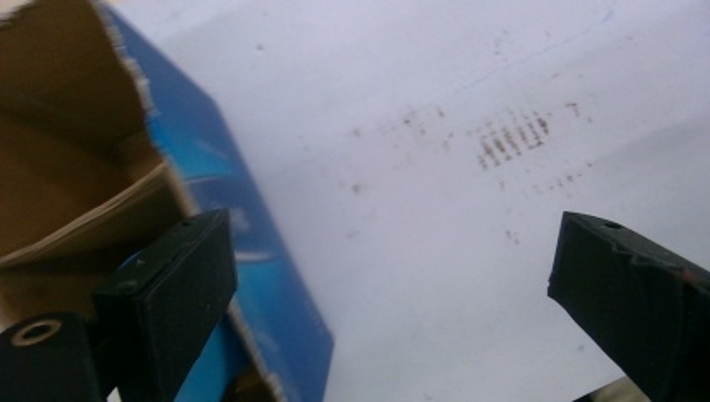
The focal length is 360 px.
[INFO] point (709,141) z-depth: 33.5 centimeters.
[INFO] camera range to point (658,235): 33.3 centimeters.
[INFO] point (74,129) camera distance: 26.6 centimeters.
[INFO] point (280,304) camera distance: 23.2 centimeters.
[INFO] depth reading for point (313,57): 33.3 centimeters.
